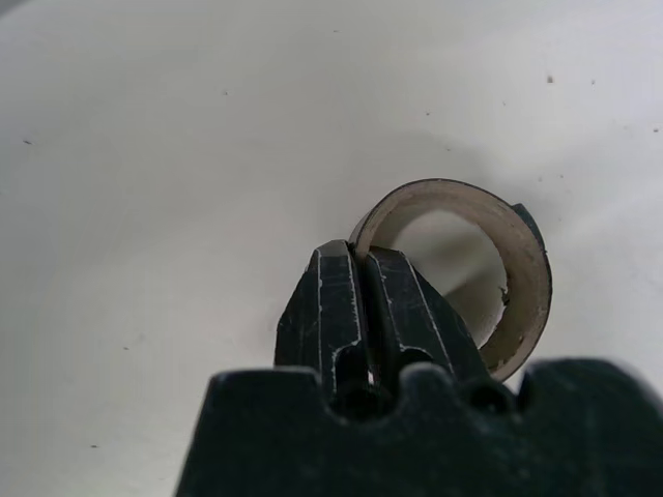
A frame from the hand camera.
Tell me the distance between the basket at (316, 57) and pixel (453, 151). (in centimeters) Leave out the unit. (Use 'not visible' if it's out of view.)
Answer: not visible
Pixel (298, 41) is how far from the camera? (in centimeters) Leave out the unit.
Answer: 11.3
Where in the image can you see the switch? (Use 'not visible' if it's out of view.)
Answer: not visible
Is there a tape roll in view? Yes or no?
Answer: yes
